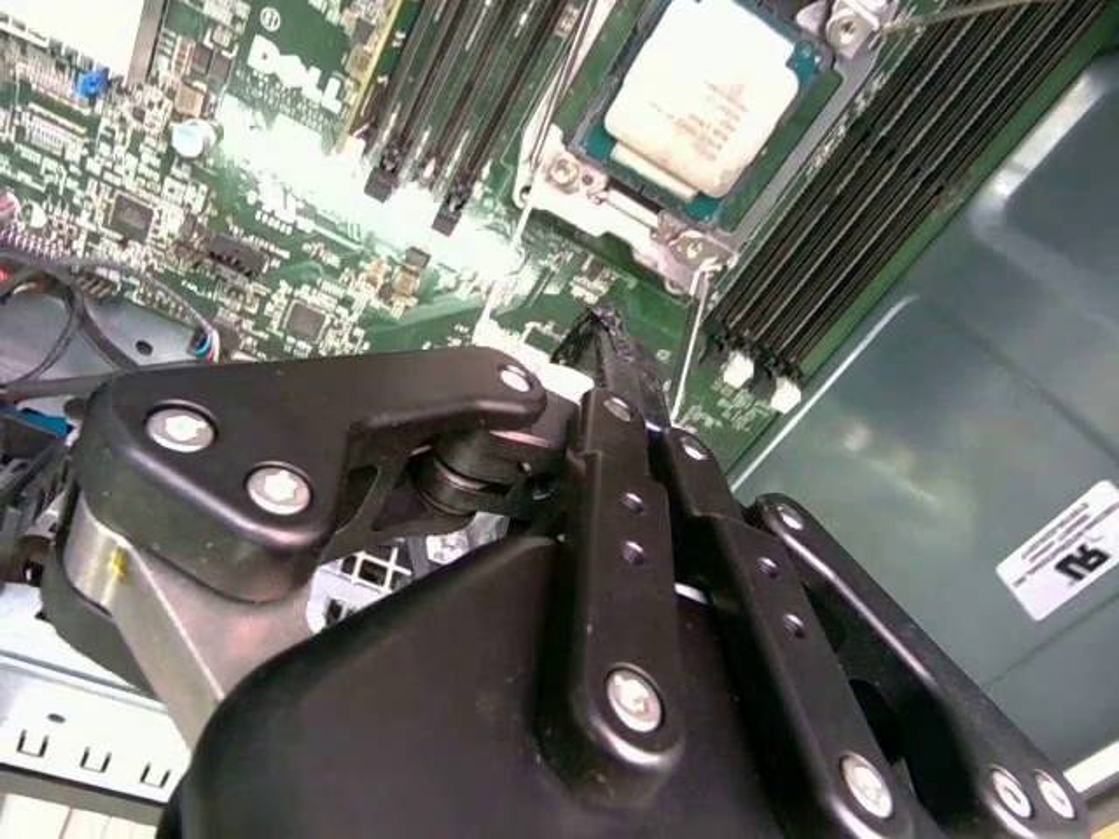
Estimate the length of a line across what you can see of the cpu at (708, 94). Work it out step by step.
Physical size ≈ 4.3 cm
Edges: (642, 51), (770, 135)
Size in the image = sqrt((770 - 642)^2 + (135 - 51)^2) = 153 px
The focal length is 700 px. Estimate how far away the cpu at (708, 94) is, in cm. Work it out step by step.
Distance from the camera = focal length * physical size / size in the image = 700 * 4.3 / 153 = 19.7 cm
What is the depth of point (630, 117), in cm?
19.2
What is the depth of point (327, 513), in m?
0.073
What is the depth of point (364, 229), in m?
0.216
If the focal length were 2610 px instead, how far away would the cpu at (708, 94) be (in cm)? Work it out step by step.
Distance from the camera = focal length * physical size / size in the image = 2610 * 4.3 / 153 = 73.4 cm
